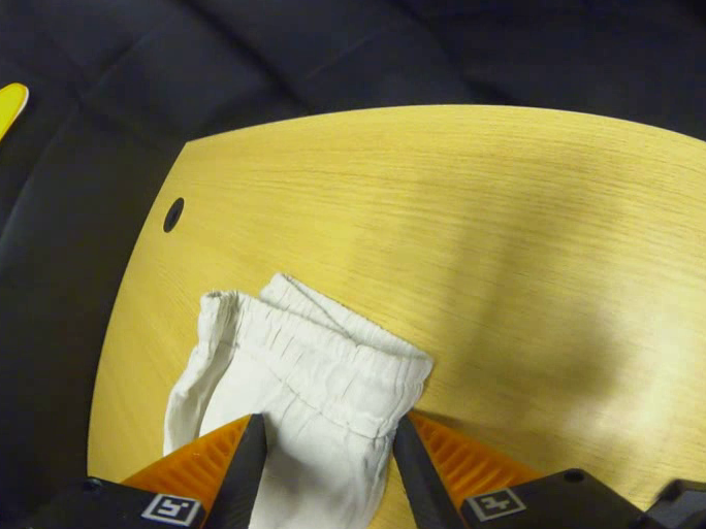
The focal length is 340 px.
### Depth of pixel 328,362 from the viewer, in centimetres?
About 15.5cm.

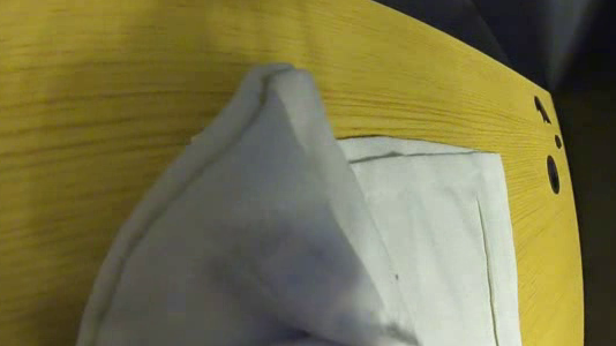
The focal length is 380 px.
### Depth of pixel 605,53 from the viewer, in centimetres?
About 42.3cm.

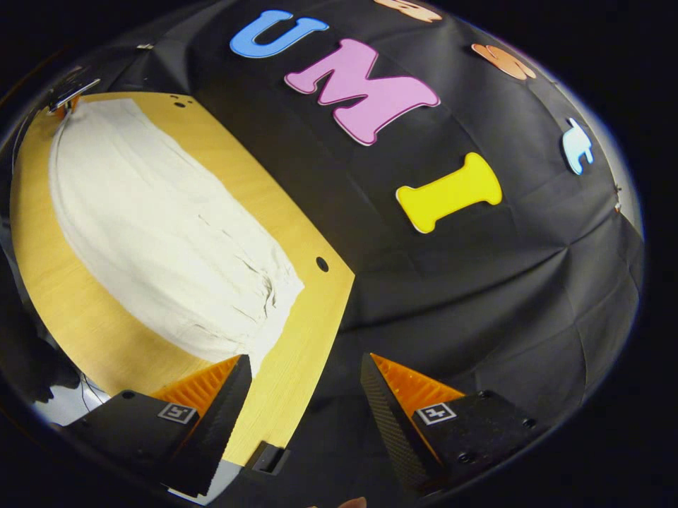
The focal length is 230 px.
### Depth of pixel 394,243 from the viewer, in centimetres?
About 69.9cm.

